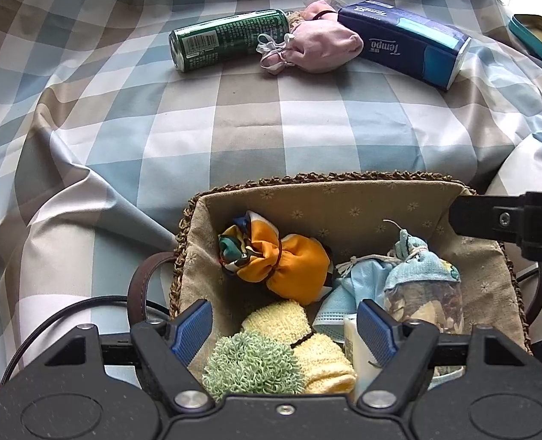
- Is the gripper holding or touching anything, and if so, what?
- It doesn't appear to be holding anything.
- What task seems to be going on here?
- The gripper seems to be moving small pouches and other items into or out of a fabric-lined basket.
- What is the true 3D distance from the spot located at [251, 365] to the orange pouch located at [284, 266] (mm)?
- ~89 millimeters
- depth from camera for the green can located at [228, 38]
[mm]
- ~328 millimeters
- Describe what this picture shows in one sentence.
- A black gripper with blue pads is over a fabric-lined basket holding an orange pouch, a yellow cloth bundle, a fuzzy green item and some bluish items, while a green can, a pink pouch and a blue Tempo pack lie on the checkered cloth behind it.
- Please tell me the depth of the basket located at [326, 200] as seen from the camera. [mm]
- ~243 millimeters
